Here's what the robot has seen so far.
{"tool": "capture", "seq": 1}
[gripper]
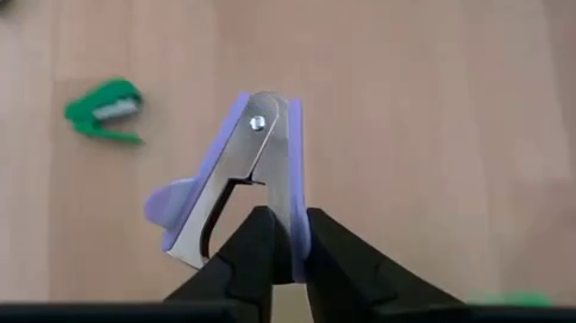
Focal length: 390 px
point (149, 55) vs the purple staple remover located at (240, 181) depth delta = 9.9 centimeters.
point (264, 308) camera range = 6.9 centimeters.
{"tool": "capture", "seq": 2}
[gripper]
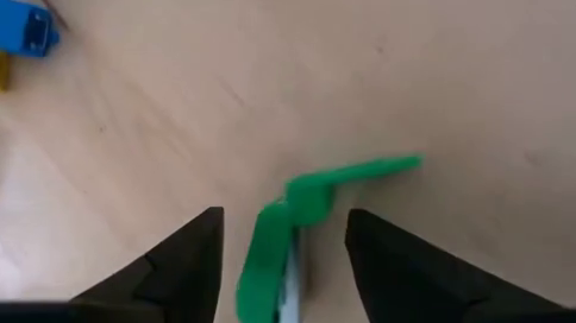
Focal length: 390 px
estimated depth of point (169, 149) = 12.4 centimeters.
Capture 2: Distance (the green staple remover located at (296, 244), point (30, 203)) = 10.7 centimeters.
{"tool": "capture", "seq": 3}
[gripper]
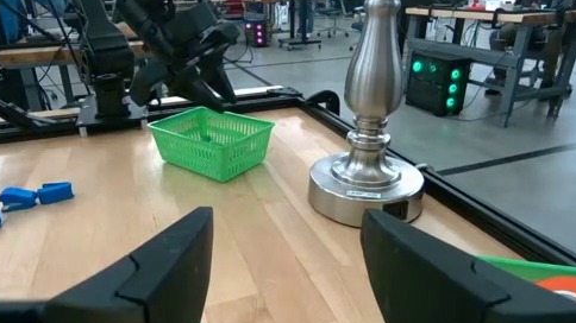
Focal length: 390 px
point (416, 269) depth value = 8.0 centimeters.
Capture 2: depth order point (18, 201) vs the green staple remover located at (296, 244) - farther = Point (18, 201).
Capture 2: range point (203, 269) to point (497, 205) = 7.4 centimeters.
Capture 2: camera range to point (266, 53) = 11.4 centimeters.
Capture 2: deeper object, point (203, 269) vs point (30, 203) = Point (30, 203).
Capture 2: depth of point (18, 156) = 14.2 centimeters.
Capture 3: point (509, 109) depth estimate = 297.3 centimeters.
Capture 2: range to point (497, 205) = 10.1 centimeters.
